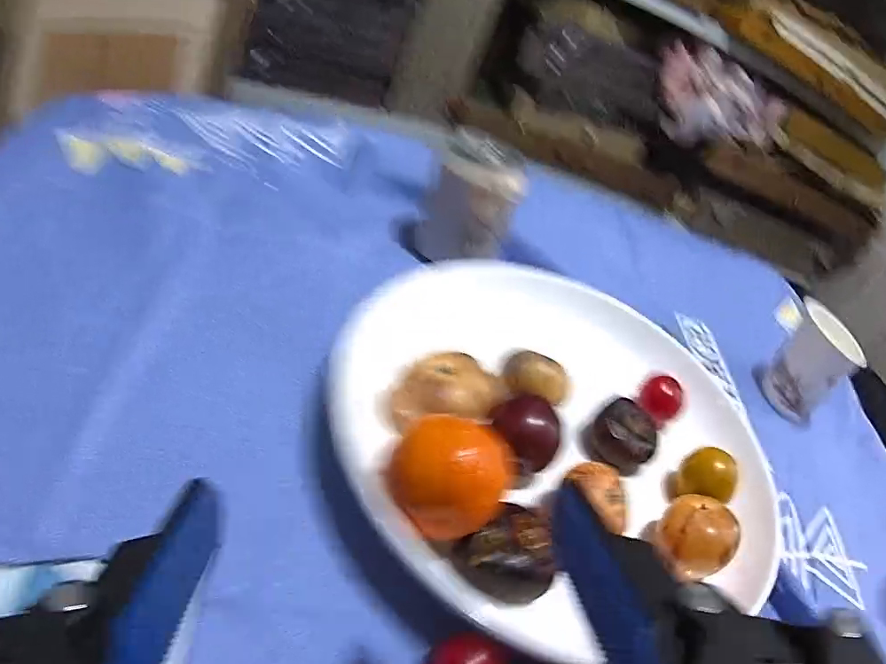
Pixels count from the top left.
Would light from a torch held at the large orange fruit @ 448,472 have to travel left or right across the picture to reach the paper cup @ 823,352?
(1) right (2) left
1
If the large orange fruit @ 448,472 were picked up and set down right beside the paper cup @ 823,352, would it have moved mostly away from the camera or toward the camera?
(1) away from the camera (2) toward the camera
1
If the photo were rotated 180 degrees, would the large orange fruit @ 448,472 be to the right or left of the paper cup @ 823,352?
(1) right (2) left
1
